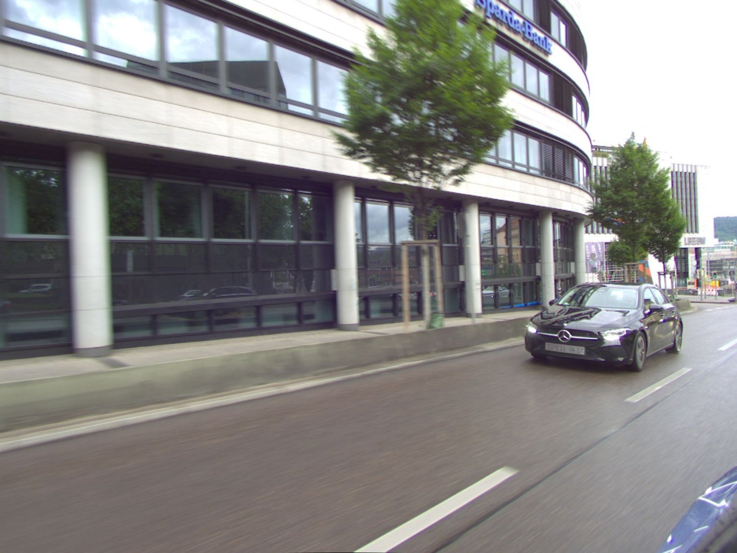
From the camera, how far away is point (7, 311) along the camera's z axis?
9029 mm

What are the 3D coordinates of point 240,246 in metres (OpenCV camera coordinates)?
(-3.65, -0.82, 12.86)

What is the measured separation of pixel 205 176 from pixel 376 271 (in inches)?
279

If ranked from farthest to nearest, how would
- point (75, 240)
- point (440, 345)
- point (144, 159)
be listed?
point (144, 159) → point (75, 240) → point (440, 345)

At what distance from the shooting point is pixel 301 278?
14384 millimetres

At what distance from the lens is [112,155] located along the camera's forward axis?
10363mm

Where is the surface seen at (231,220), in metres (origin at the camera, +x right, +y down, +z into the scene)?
(-5.18, -2.02, 17.03)

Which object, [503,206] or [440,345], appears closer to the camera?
[440,345]

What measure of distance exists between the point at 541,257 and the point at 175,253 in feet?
67.8

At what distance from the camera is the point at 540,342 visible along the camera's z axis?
8033mm

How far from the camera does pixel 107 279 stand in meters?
9.72

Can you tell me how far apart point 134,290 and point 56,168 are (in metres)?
3.06

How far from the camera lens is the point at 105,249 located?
10.1 metres

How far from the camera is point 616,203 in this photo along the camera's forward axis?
2025 centimetres

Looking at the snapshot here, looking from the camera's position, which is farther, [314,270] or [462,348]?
[314,270]

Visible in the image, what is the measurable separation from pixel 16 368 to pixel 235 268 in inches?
223

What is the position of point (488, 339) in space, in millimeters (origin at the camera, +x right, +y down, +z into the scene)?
(2563, 1289, 9928)

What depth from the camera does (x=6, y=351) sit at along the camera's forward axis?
899 cm

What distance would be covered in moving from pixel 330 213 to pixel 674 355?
10008 millimetres

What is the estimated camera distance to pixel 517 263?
24.2m

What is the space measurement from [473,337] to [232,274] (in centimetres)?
687

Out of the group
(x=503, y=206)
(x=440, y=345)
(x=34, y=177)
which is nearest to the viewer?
(x=440, y=345)
